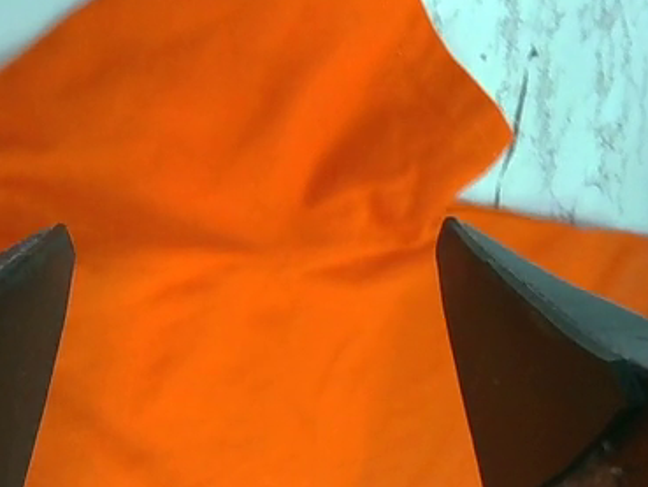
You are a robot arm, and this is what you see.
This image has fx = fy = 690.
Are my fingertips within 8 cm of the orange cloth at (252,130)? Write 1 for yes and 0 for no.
0
